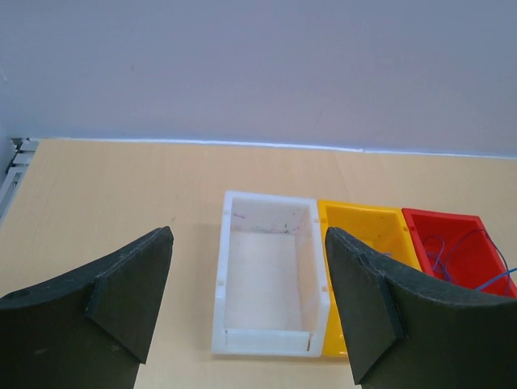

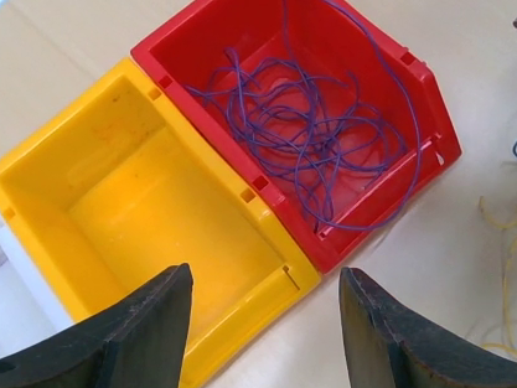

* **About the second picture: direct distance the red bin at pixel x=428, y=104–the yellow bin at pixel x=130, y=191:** 0.218 meters
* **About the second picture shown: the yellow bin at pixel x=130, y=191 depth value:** 0.367 meters
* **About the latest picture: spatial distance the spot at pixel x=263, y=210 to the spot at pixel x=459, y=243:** 0.145 meters
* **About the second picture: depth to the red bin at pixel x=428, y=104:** 0.283 meters
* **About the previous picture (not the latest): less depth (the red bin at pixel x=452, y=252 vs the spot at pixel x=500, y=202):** the red bin at pixel x=452, y=252
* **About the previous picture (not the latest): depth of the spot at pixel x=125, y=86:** 0.463 meters
